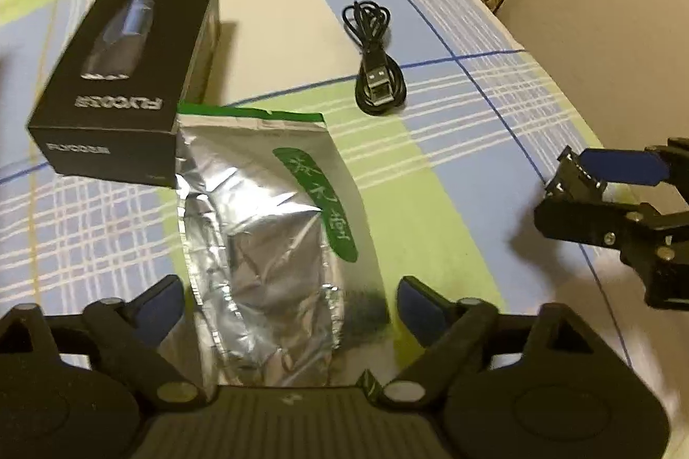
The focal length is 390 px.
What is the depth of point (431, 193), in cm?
20.2
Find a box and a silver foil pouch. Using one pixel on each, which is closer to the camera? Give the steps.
Box: at (138, 55), depth ~ 17.7 cm
Silver foil pouch: at (285, 279), depth ~ 12.9 cm
Compare the depths: 12.9 < 17.7
Closer: silver foil pouch
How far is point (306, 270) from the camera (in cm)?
12.8
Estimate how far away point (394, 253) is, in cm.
18.4
